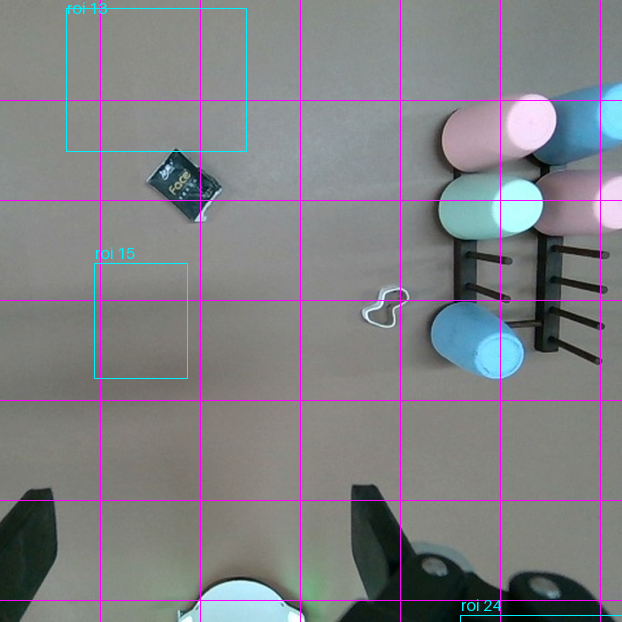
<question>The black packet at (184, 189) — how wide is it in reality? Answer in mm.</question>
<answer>75 millimeters.</answer>
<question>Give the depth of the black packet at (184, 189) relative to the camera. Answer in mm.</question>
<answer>605 millimeters.</answer>
